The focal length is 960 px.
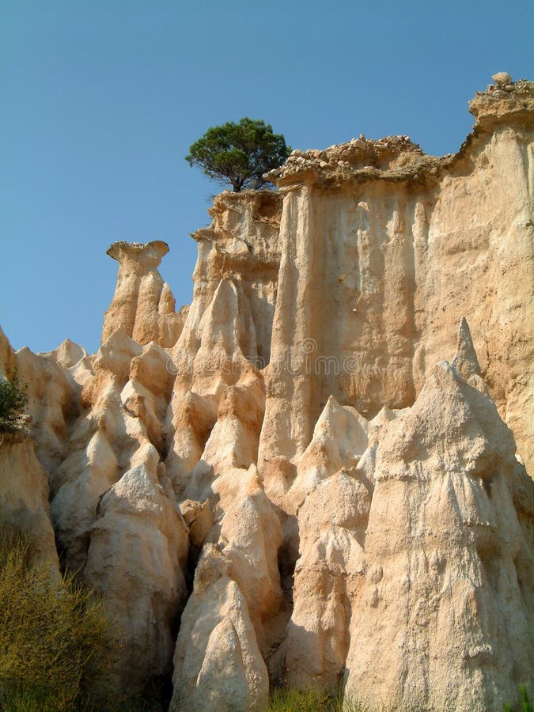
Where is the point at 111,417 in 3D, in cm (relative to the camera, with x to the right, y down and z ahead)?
(-334, 131, 2053)

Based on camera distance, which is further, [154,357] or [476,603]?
[154,357]

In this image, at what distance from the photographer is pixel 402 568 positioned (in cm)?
1384

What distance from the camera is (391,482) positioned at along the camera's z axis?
1465 centimetres

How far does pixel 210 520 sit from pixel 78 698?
478 centimetres

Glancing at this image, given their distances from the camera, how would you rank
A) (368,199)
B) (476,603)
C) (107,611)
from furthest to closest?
(368,199), (107,611), (476,603)

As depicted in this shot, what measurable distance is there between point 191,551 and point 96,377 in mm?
6845

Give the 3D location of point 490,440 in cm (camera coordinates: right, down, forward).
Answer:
(349, 132, 1500)

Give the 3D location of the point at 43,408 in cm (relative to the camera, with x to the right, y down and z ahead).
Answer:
(-506, 119, 2175)

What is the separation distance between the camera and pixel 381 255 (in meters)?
22.6

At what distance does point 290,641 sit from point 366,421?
6508mm

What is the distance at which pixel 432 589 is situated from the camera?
44.1 feet

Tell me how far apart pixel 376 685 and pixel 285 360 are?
9258mm

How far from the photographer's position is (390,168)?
23.8 metres

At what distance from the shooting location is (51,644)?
13.5 metres

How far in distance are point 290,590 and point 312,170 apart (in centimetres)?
1073

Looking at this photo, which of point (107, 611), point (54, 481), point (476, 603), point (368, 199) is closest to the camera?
point (476, 603)

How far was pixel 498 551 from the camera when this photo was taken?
1416 centimetres

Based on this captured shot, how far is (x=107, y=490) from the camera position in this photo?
18141 millimetres

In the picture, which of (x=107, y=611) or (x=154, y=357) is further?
(x=154, y=357)

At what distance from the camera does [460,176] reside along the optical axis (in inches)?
874

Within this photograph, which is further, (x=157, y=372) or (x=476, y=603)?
(x=157, y=372)

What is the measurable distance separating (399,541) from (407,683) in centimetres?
204
